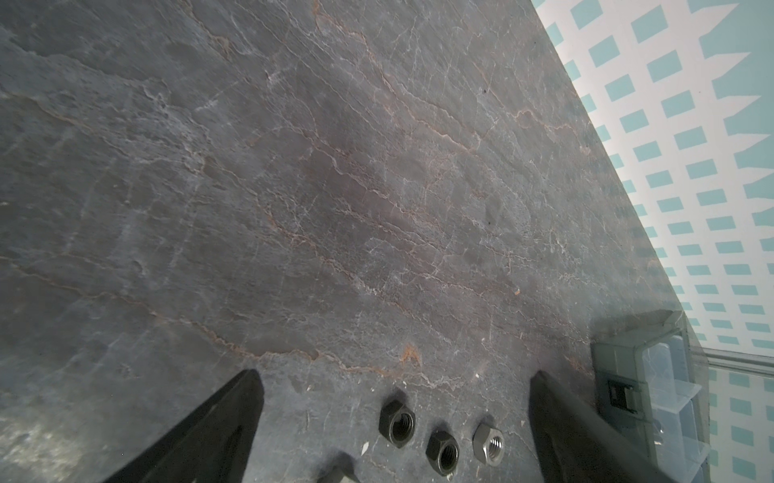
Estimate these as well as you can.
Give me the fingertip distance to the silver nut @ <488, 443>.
That's about 6.8 inches.
